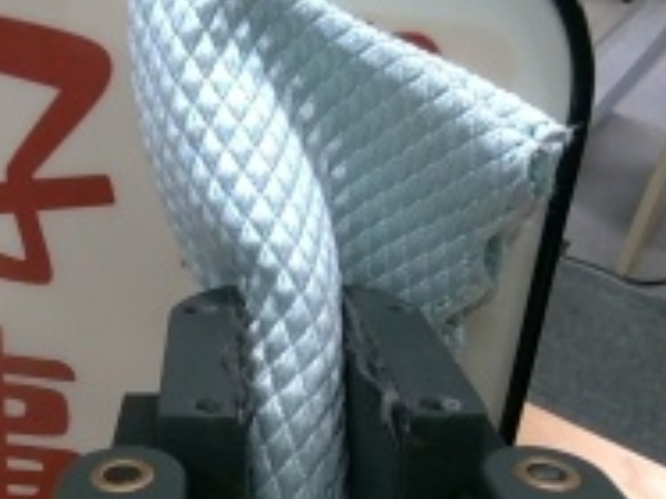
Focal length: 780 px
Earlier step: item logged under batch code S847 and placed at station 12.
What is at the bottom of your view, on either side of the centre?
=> Those are the dark jaws of my gripper.
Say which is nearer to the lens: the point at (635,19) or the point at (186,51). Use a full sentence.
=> Between the point at (635,19) and the point at (186,51), the one closer to the camera is the point at (186,51).
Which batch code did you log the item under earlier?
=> I logged the item under batch code S847.
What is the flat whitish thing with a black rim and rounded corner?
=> A board with red markings
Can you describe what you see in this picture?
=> A pale, shiny quilted cloth is pinched between two dark gripper jaws, in front of a whitish board with red markings and a black edge.
